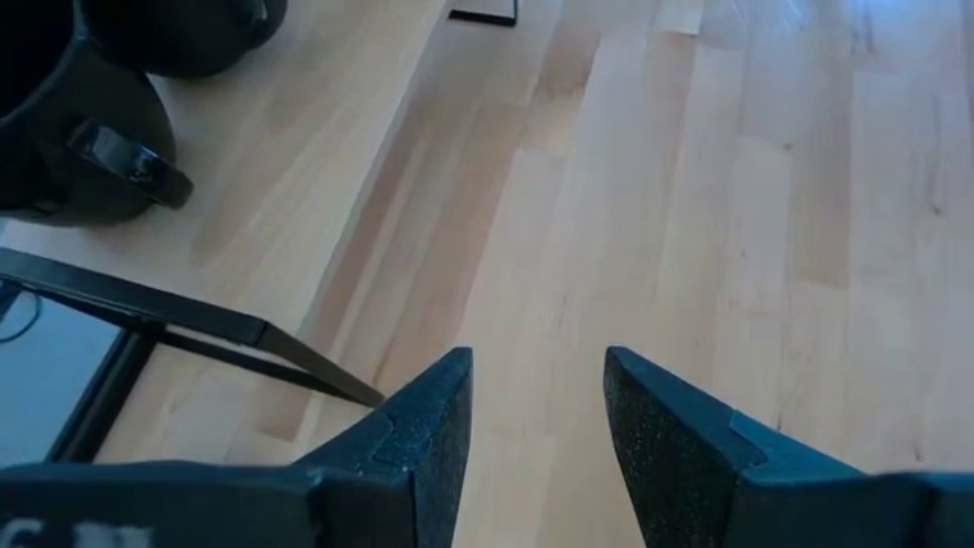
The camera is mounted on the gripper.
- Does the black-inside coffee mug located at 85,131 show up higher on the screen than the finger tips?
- yes
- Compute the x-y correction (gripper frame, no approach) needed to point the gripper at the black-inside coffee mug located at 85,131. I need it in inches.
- 7.3 inches to the left, then 1.7 inches up
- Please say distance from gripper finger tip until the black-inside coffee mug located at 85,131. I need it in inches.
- around 8.9 inches
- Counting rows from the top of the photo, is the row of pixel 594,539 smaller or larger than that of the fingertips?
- larger
